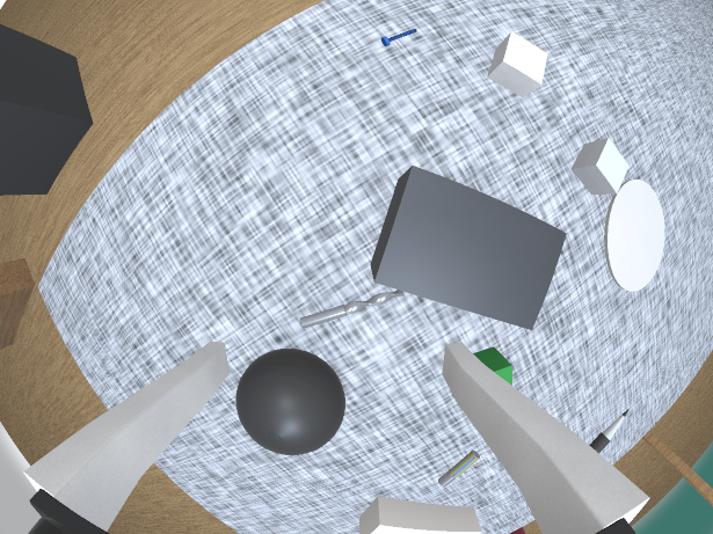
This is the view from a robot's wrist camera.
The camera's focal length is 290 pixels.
**What is the direct line distance between the ball at (290,401) and the bolt at (387,41)?
A. 31.8 centimetres
B. 22.0 centimetres**
B. 22.0 centimetres

**Which is further off, the cube at (518,65) or the battery at (459,468)?
A. the battery
B. the cube**
A. the battery

**How far does the camera sit from the bolt at (387,41)?
A. 9.7 centimetres
B. 15.0 centimetres
C. 23.2 centimetres
D. 6.3 centimetres**
B. 15.0 centimetres

**Of the block at (465,249) and the spot at (399,158), which is a longer way from the camera?
A. the spot at (399,158)
B. the block at (465,249)**
A. the spot at (399,158)

**How far is the spot at (341,339) beyond the ball at (290,401) as seen from the camera?
A. 5.7 centimetres
B. 3.3 centimetres**
A. 5.7 centimetres

**distance camera the spot at (290,424)
A. 22.3 centimetres
B. 13.0 centimetres
C. 38.3 centimetres
D. 7.6 centimetres**
B. 13.0 centimetres

**Depth estimate for the spot at (303,156), please.
A. 4.1 centimetres
B. 2.0 centimetres
C. 8.4 centimetres
D. 17.1 centimetres**
D. 17.1 centimetres

